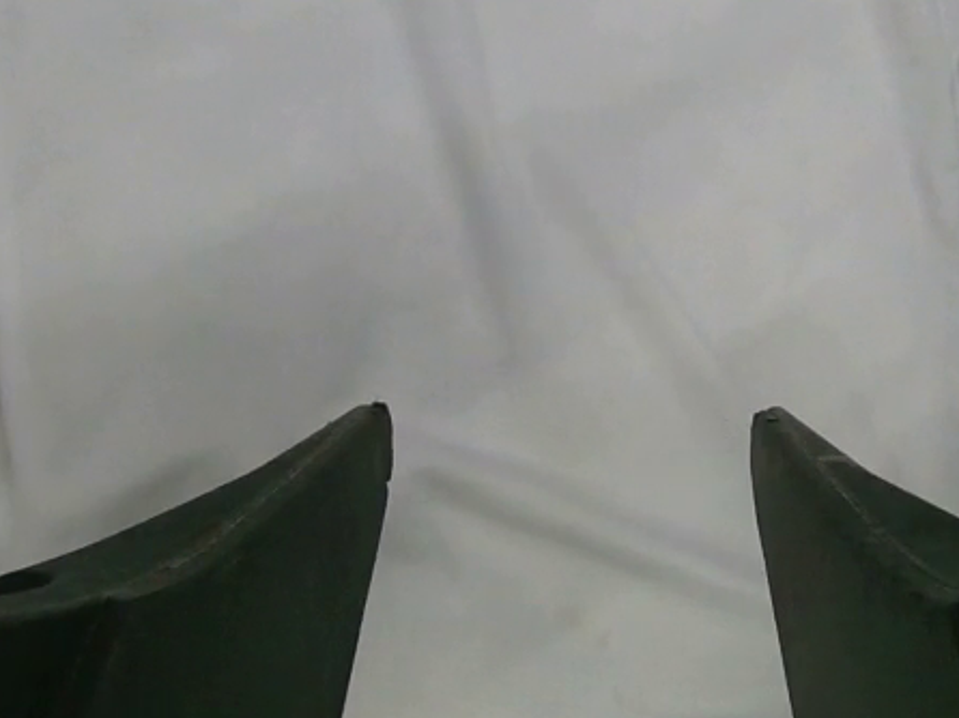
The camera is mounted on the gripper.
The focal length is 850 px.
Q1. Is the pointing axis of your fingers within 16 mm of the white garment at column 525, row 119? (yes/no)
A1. No.

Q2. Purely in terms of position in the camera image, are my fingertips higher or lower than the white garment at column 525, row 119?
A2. Lower.

